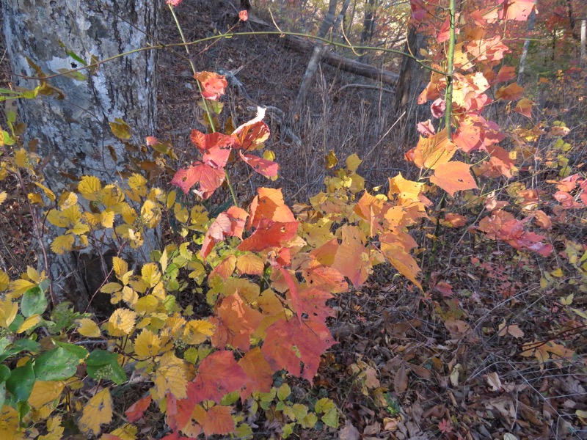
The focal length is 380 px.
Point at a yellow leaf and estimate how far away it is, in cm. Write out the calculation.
Location: (172, 377)
Edge pixels: (169, 351), (176, 397)
Size in pixels = √((176 - 169)² + (397 - 351)²) = 47 px
Real size ≈ 7.2 cm
Distance = focal length × real size / size in pixels = 380 × 7.2 / 47 = 58.2 cm
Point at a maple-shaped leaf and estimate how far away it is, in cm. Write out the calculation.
Location: (296, 346)
Edge pixels: (261, 349), (335, 342)
Size in pixels = √((335 - 261)² + (349 - 342)²) = 74 px
Real size ≈ 13.4 cm
Distance = focal length × real size / size in pixels = 380 × 13.4 / 74 = 68.8 cm
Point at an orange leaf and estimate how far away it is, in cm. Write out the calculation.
Location: (453, 177)
Edge pixels: (431, 176), (474, 180)
Size in pixels = √((474 - 431)² + (180 - 176)²) = 43 px
Real size ≈ 8.1 cm
Distance = focal length × real size / size in pixels = 380 × 8.1 / 43 = 71.6 cm
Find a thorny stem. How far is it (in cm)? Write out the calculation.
Location: (203, 98)
Edge pixels: (169, 4), (237, 205)
Size in pixels = √((237 - 169)² + (205 - 4)²) = 212 px
Real size ≈ 43.9 cm
Distance = focal length × real size / size in pixels = 380 × 43.9 / 212 = 78.7 cm
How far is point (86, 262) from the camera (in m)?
1.099
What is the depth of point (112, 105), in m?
1.013
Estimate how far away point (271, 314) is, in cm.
75.1
